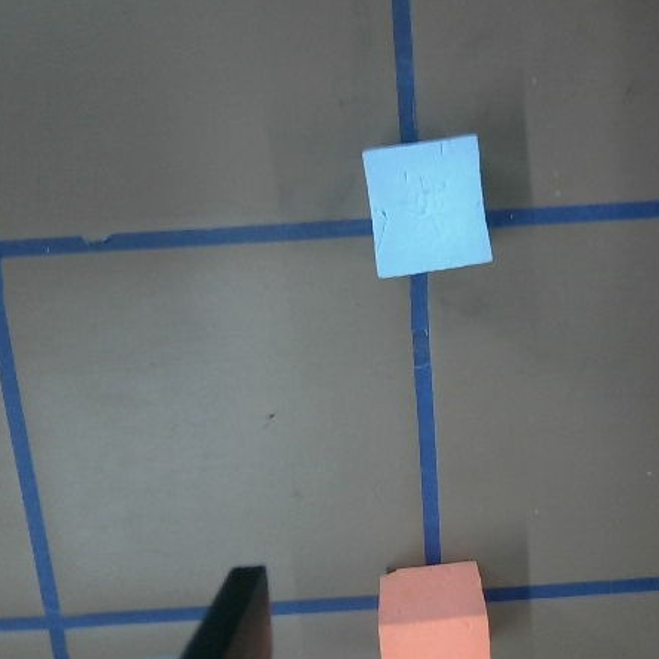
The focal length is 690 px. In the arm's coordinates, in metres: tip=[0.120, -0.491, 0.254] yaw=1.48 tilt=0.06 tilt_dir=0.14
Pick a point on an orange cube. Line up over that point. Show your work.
Orange cube: at (431, 618)
Going straight down, the gripper lands at: (439, 363)
Offset right in the picture ≈ -0.008 m
Offset up in the picture ≈ -0.136 m
Picture right, in the arm's axes = (cos(yaw), sin(yaw)) = (cos(1.48), sin(1.48)) = (0.091, 0.996)
Picture up, in the arm's axes = (-sin(yaw), cos(yaw)) = (-0.996, 0.091)
Move = offset right * picture right + offset up * picture up = -0.008 * (0.091, 0.996) + (-0.136) * (-0.996, 0.091) = (0.135, -0.020) m
New position = tip + move = (0.120, -0.491) + (0.135, -0.020) = (0.255, -0.511) m
Length of the move = sqrt(0.135^2 + (-0.020)^2) = 0.136 m
Already lined up (within 0.02 m)? 0.136 >= 0.02, so no
